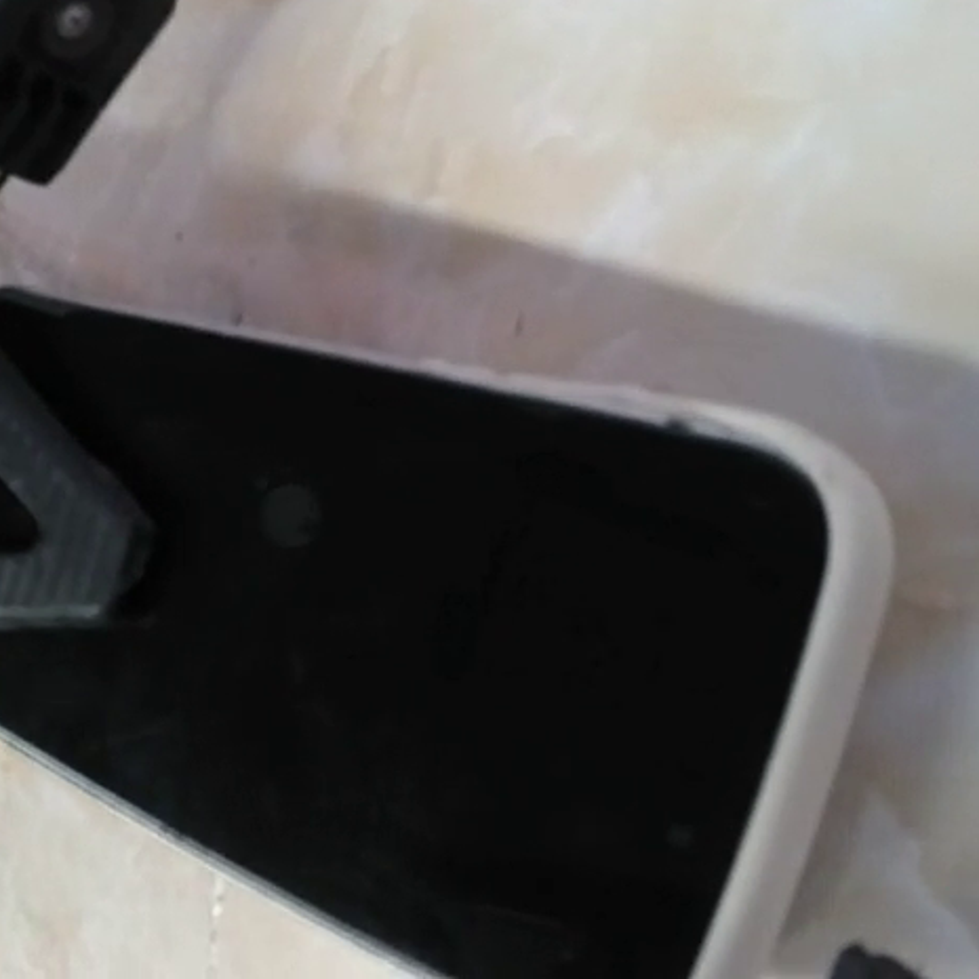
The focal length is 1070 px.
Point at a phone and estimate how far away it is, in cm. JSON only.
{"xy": [485, 662], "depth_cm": 11.9}
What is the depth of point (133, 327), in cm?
16.0
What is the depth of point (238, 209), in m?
0.23
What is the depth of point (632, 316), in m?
0.15
